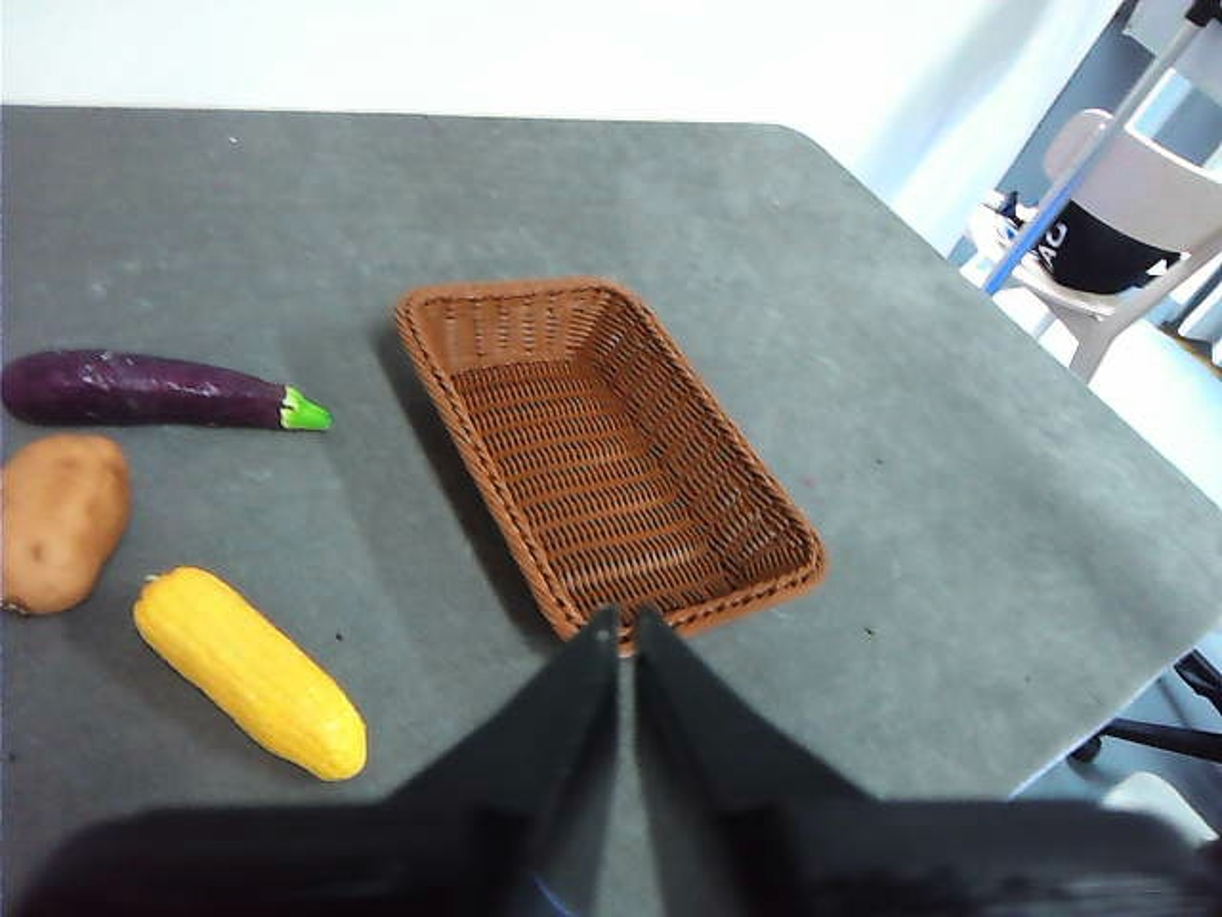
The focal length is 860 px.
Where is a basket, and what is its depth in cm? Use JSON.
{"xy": [625, 491], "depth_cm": 59.5}
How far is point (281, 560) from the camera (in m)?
0.478
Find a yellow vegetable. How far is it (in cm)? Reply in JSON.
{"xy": [193, 616], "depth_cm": 39.9}
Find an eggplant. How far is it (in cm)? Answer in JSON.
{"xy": [52, 386], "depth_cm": 46.4}
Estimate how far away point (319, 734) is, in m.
0.390
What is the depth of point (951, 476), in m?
0.755
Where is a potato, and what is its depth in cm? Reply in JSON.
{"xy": [65, 482], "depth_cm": 40.6}
